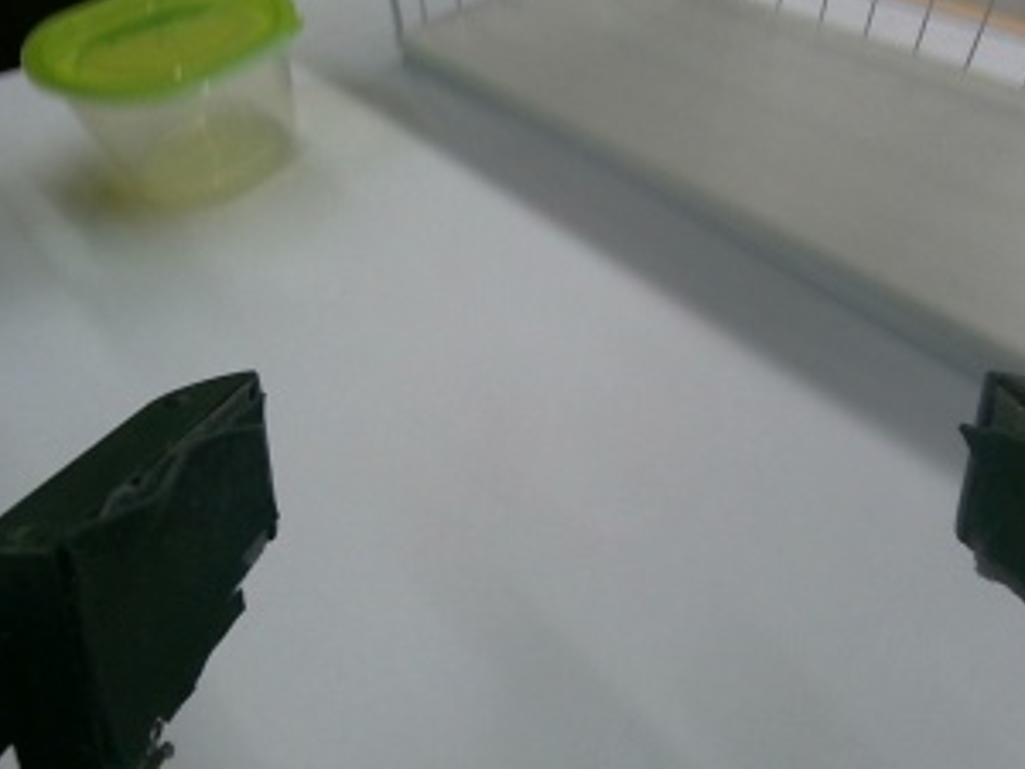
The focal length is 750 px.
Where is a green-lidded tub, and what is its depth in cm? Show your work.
Location: (172, 76)
Opposite edges: (88, 125), (291, 44)
Size in pixels = √((291 - 88)² + (125 - 44)²) = 219 px
Actual size ≈ 8.4 cm
Depth = focal length · actual size / size in pixels = 750 · 8.4 / 219 = 28.8 cm
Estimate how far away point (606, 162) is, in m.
0.314
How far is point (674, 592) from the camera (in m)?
0.195
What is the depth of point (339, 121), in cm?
35.7
